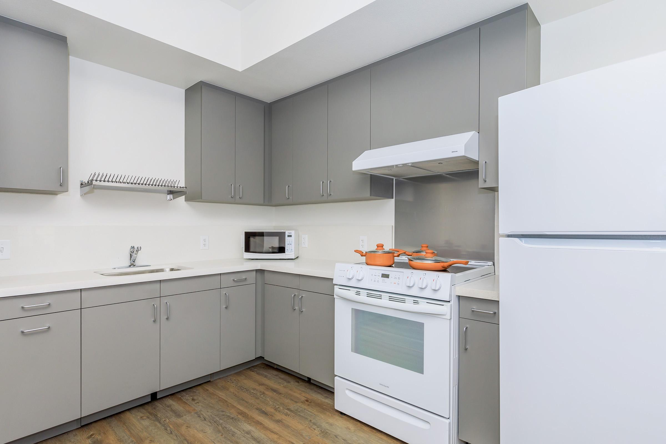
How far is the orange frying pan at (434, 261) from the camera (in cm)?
199.1
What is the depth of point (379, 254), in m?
2.205
